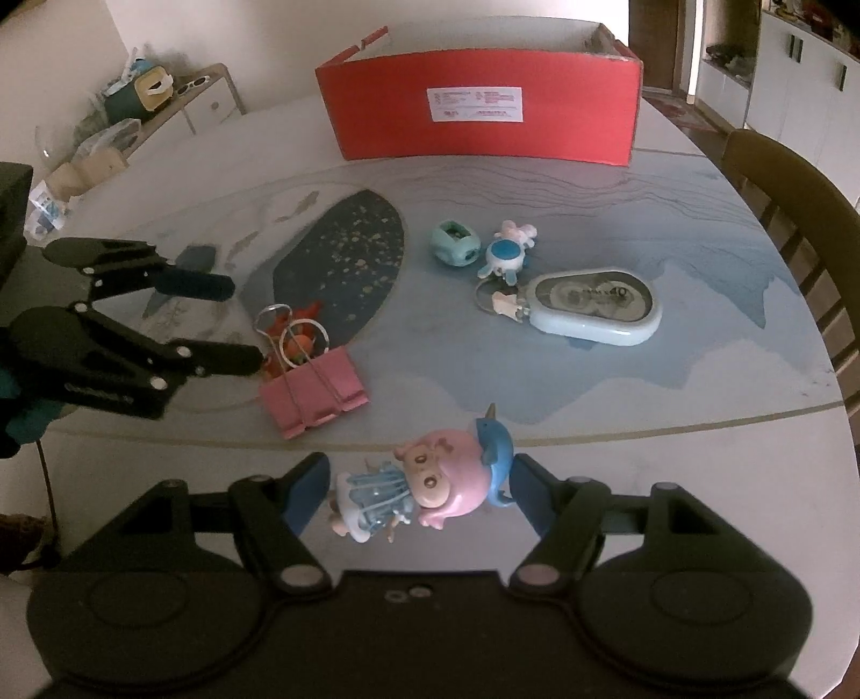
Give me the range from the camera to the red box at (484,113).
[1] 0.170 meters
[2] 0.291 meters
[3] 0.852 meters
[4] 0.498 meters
2
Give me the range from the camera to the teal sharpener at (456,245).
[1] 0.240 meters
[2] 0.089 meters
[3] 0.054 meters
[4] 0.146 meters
1
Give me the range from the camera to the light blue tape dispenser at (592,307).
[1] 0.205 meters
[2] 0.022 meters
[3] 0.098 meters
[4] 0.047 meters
1
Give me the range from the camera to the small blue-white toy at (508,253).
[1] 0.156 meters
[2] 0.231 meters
2
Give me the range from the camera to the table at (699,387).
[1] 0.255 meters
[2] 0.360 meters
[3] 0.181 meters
3
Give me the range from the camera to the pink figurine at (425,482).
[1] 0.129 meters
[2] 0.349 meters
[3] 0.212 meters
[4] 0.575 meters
1
